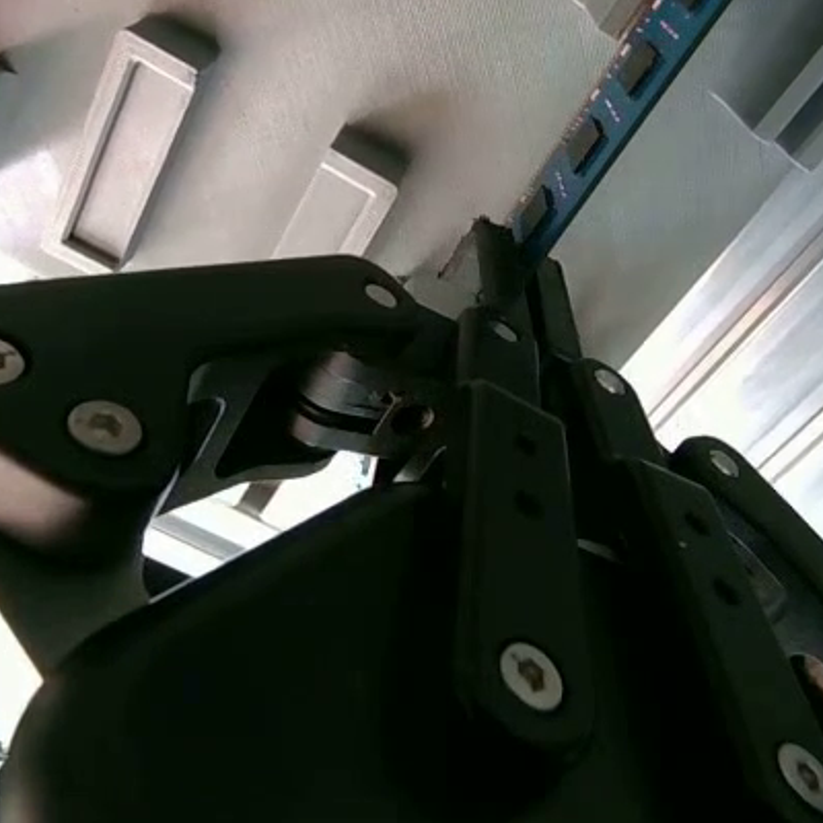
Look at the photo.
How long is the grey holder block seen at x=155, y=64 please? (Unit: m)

0.060m.

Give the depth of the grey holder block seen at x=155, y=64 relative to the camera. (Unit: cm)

16.6cm.

